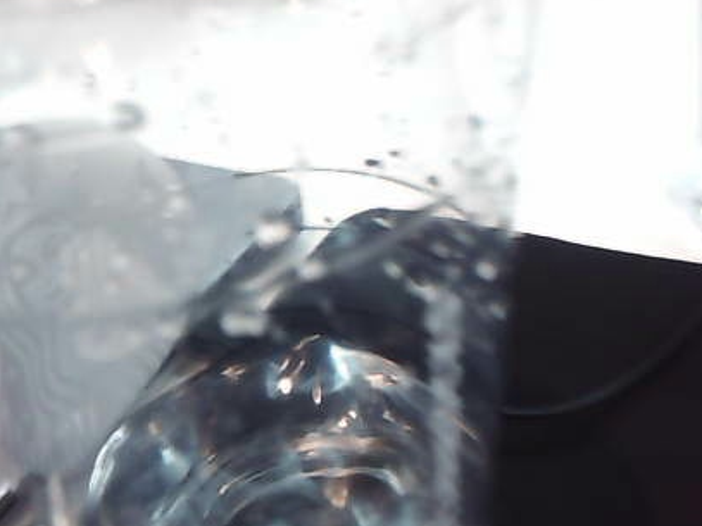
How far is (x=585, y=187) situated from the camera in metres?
0.285

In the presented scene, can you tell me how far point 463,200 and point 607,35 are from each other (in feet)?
0.522

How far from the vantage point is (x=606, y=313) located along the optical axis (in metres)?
0.224

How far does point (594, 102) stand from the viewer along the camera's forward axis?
335 millimetres

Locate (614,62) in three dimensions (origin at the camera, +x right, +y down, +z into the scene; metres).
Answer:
(0.119, -0.090, 0.362)

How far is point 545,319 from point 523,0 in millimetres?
260

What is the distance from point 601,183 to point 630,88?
78 millimetres

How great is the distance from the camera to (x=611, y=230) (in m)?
0.262

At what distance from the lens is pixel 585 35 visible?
39.0 cm

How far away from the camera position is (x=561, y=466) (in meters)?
0.184

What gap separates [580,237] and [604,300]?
1.53 inches

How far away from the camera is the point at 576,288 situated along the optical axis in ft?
0.765

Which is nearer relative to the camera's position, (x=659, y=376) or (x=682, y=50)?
(x=659, y=376)

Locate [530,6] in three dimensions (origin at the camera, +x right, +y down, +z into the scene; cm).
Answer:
(9.5, -13.6, 42.3)

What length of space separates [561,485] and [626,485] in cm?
1.4

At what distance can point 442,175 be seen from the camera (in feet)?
0.981

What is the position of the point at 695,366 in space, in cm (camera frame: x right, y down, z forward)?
(8.7, 2.6, 20.3)

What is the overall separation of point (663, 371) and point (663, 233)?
0.068 meters

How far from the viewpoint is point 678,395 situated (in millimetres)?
197

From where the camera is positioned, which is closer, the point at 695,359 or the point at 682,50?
the point at 695,359
